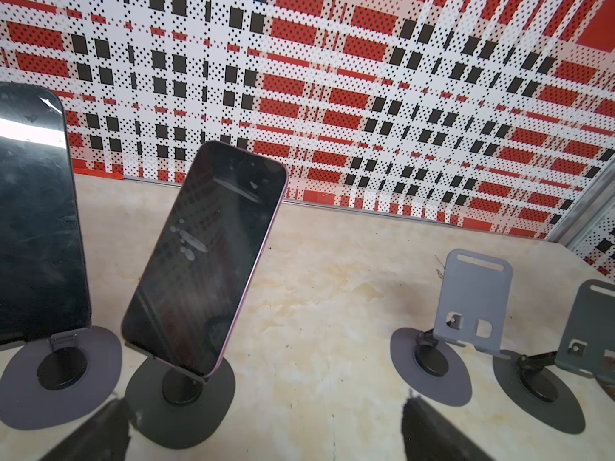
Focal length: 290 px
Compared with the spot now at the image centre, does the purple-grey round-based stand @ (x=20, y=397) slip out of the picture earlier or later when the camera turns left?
Later.
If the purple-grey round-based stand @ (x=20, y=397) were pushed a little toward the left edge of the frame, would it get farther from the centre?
Yes.
